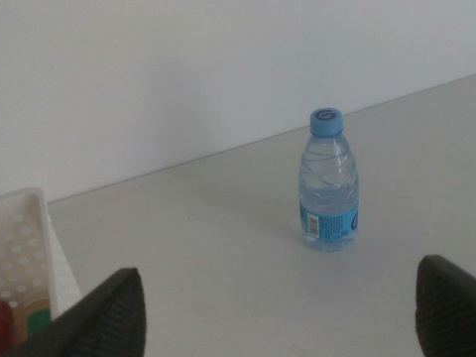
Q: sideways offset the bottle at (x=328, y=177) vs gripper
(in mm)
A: Looks like 54 millimeters right.
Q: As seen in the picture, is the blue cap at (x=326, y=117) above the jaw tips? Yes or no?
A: Yes.
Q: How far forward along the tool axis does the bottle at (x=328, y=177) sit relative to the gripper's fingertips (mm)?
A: 316 millimeters forward.
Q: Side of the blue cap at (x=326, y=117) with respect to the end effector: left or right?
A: Right, no doubt.
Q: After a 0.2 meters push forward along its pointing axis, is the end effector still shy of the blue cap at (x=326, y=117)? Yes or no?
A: yes
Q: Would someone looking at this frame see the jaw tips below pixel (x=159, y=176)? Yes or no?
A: Yes.
